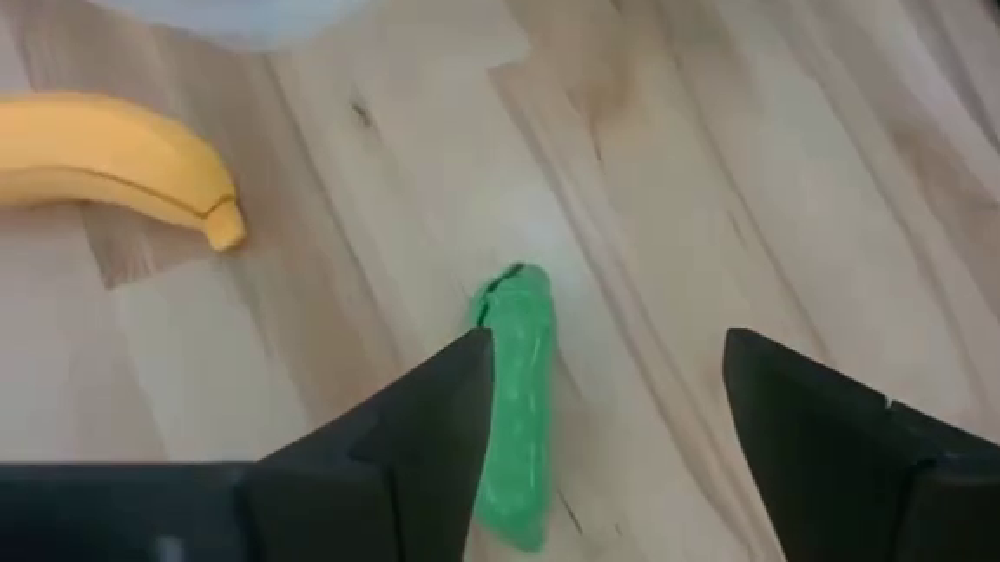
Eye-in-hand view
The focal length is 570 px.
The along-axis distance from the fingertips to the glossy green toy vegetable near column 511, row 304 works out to 3 in.
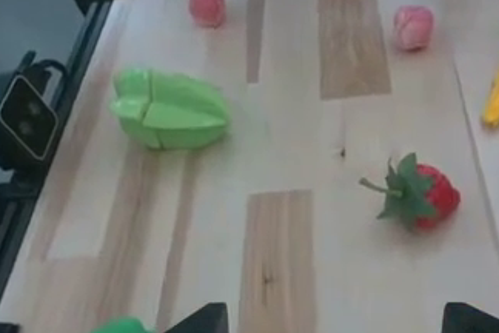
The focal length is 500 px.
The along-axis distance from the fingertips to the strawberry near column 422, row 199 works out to 5 in.
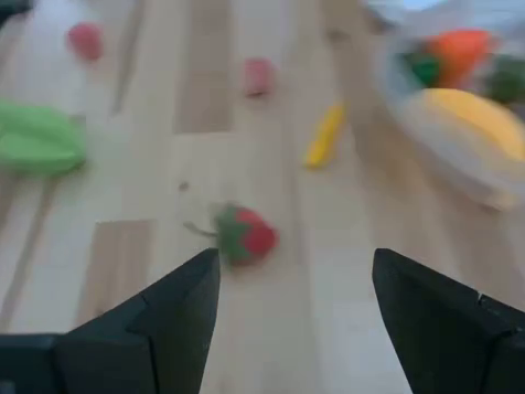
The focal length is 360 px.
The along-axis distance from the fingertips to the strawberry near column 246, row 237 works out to 3 in.
